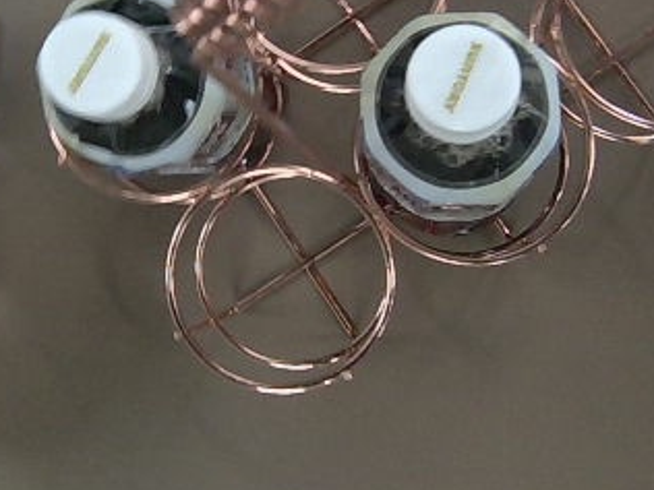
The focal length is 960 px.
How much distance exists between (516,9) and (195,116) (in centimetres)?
18.3

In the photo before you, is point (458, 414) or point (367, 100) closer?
point (367, 100)

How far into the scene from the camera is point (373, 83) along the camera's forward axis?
1.105 feet

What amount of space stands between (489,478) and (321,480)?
0.264 feet

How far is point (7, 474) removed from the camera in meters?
0.49

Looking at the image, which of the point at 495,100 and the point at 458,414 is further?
the point at 458,414

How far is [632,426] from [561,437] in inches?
1.28

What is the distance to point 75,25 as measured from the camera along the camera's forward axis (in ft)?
1.07

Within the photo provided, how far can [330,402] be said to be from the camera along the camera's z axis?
0.48m

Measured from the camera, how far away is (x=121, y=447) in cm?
48.9

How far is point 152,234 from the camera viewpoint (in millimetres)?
480

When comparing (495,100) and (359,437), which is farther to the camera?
(359,437)

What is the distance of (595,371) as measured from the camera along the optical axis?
467mm

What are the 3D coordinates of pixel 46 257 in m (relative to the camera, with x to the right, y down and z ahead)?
(-0.143, 0.006, 0.486)

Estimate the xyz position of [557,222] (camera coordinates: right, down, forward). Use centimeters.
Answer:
(10.9, -1.1, 46.4)

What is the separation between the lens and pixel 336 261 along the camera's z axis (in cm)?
47.3

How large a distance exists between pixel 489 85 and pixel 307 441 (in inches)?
9.59

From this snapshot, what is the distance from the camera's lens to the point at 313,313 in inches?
18.75

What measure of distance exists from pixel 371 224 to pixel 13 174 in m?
0.18

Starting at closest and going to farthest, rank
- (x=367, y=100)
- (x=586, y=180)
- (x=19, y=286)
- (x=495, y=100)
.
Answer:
(x=495, y=100) < (x=367, y=100) < (x=586, y=180) < (x=19, y=286)

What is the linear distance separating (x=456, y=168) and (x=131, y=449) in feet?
0.83

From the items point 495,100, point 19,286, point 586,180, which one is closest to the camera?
point 495,100

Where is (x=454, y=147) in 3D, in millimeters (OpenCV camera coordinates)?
(41, -32, 316)
